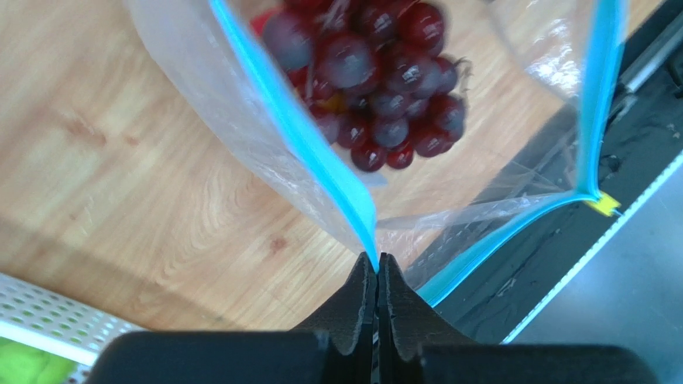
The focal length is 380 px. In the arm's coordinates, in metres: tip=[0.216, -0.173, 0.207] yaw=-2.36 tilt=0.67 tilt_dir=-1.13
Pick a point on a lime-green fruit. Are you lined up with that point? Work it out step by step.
Lime-green fruit: at (35, 370)
Spot straight below the gripper: (323, 180)
Gap right in the image ≈ -0.205 m
Gap up in the image ≈ -0.112 m
Image right, in the arm's axes = (cos(yaw), sin(yaw)) = (cos(-2.36), sin(-2.36)) = (-0.710, -0.704)
Image up, in the arm's axes = (-sin(yaw), cos(yaw)) = (0.704, -0.710)
Move = gap right × image right + gap up × image up = -0.205 × (-0.710, -0.704) + (-0.112) × (0.704, -0.710) = (0.067, 0.224) m
Target = tip + move = (0.216, -0.173) + (0.067, 0.224) = (0.283, 0.051) m
Length of the move = √(0.067² + 0.224²) = 0.234 m
Lined up (within 0.02 m)? 0.234 ≥ 0.02, so no
